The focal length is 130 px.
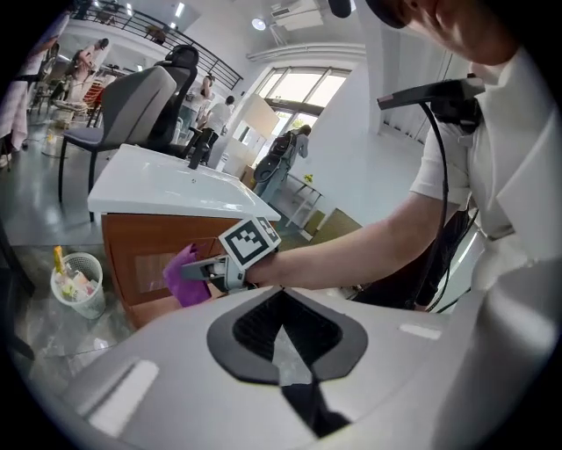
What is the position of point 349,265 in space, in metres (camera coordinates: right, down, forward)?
(0.119, 0.074, 0.210)

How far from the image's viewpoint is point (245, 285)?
0.209 meters

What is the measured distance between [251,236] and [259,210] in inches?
14.47

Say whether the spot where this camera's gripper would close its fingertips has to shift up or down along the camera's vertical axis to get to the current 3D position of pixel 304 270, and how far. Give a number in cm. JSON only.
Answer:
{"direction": "down", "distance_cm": 2.6}

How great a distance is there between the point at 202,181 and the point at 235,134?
9.565 feet

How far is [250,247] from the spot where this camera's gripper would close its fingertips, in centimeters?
10.2

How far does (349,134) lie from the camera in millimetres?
2420

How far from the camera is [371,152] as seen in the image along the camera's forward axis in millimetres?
2226

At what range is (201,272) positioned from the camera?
20.5cm

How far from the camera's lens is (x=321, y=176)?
9.040 feet

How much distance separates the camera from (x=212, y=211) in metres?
0.342

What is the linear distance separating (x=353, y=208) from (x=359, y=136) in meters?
1.602

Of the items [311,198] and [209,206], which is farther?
[311,198]

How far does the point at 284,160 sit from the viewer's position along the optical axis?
1930mm

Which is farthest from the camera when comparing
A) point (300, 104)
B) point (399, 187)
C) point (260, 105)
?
point (300, 104)

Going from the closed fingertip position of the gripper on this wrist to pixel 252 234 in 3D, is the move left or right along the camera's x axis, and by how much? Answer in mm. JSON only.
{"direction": "left", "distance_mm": 51}

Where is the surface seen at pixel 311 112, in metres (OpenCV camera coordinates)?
(0.881, -3.251, 3.153)

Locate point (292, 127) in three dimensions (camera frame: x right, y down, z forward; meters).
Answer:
(0.356, -2.921, 3.493)

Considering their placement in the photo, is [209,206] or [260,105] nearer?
[209,206]

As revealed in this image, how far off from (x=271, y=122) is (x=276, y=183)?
2231 millimetres

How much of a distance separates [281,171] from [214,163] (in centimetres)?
193.2

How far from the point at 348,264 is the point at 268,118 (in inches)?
153.94

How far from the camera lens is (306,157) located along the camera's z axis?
9.549 ft

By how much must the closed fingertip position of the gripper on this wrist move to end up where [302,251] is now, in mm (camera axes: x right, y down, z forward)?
(30, -3, 119)

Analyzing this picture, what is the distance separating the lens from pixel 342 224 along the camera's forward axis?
8.260 ft

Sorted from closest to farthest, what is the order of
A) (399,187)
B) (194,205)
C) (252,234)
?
1. (252,234)
2. (194,205)
3. (399,187)
